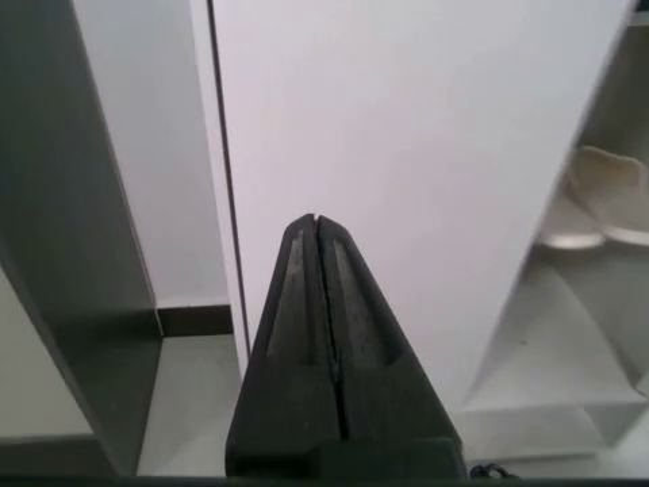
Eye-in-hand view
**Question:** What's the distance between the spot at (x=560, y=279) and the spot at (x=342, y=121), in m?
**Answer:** Approximately 0.521 m.

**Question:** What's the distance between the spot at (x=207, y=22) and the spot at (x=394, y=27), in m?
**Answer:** Approximately 0.100 m.

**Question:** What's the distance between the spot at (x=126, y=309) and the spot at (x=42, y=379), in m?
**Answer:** Approximately 0.171 m.

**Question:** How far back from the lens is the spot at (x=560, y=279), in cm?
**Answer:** Approximately 66.9 cm.

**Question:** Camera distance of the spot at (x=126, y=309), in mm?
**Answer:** Approximately 561 mm.

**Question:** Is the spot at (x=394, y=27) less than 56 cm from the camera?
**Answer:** Yes.

